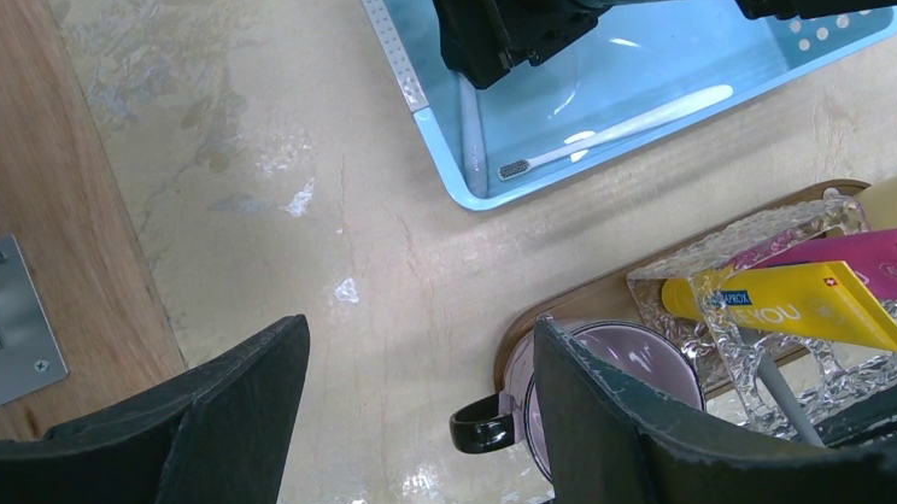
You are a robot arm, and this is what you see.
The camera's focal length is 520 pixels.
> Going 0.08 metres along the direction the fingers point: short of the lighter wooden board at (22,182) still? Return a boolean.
True
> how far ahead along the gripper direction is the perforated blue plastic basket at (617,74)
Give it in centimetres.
About 26.3 centimetres.
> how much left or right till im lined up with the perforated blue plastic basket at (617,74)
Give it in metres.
Approximately 0.133 metres to the right.
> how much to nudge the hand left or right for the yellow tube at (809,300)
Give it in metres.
It's 0.159 metres to the right.
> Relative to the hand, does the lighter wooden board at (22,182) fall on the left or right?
The answer is left.
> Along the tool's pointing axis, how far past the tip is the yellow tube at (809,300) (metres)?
0.045 metres.
